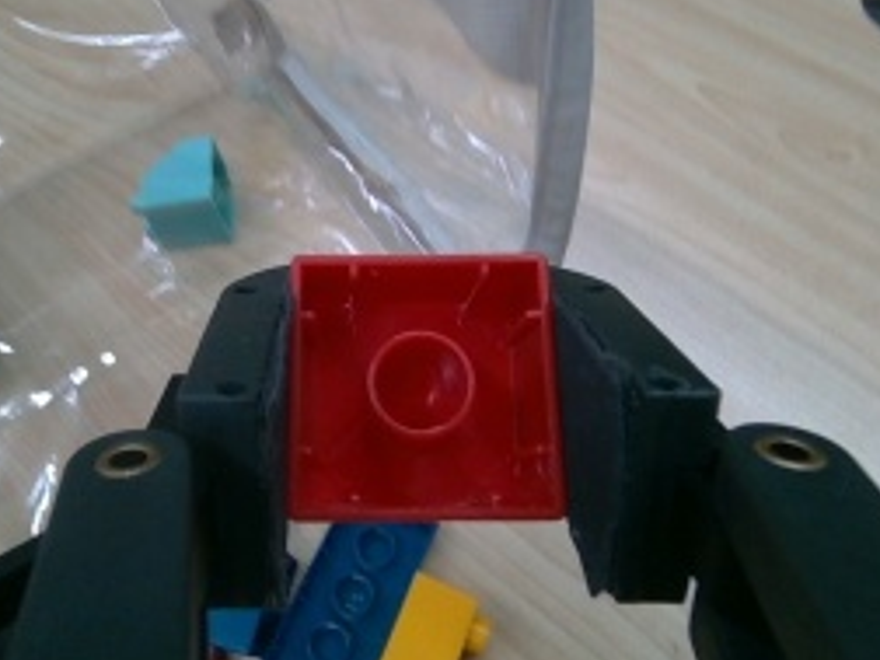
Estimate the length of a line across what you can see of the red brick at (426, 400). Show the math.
Physical span: about 3.2 cm
Opposite edges: (426, 256), (426, 518)
Span in the image = 518 - 256 = 262 px
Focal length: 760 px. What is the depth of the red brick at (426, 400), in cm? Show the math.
Distance = focal length * physical span / span in the image = 760 * 3.2 / 262 = 9.3 cm
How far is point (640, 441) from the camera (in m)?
0.07
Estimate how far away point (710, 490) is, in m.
0.07
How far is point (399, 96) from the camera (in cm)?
34.3
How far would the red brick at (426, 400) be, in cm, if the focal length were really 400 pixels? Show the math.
Distance = focal length * physical span / span in the image = 400 * 3.2 / 262 = 4.9 cm
